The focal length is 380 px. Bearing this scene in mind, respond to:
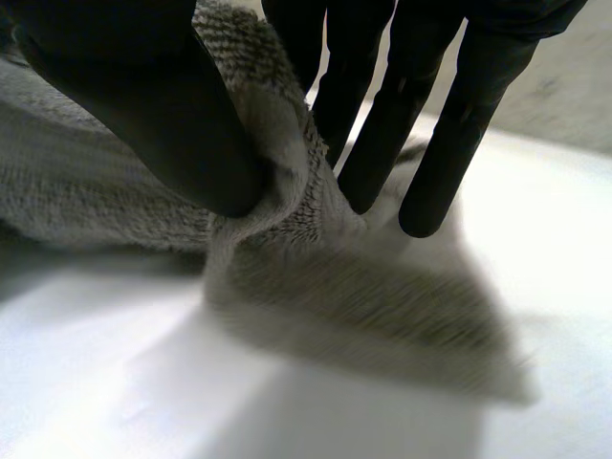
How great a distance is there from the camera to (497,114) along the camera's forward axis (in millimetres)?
569

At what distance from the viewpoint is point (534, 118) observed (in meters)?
0.547

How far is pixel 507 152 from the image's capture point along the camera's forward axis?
0.453 m

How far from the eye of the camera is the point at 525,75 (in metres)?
0.534

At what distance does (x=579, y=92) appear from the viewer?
0.510 meters

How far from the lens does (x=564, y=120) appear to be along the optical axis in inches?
20.84

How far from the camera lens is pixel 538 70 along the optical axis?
52.4 cm

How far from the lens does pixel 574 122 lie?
1.719ft

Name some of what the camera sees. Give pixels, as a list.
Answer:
- towel (278, 143)
